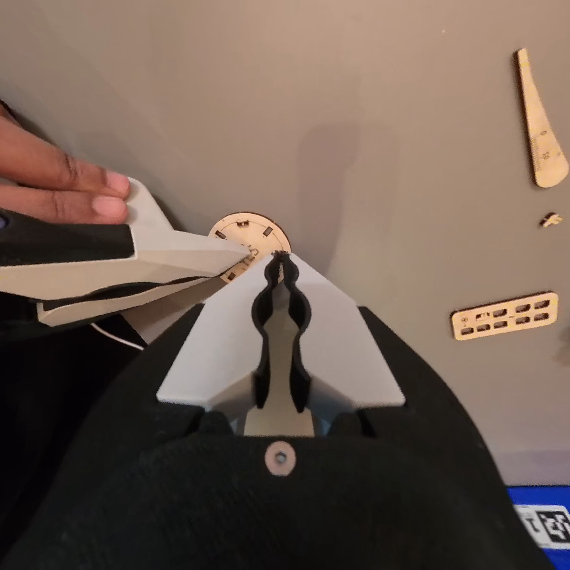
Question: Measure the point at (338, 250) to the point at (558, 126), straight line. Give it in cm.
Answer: 10.6

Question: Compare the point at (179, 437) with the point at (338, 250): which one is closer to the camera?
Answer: point at (179, 437)

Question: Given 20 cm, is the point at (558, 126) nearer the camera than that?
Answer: Yes

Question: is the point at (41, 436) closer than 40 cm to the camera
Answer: Yes

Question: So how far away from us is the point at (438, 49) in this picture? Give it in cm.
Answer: 10.1

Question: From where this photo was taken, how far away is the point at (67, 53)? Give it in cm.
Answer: 11.4

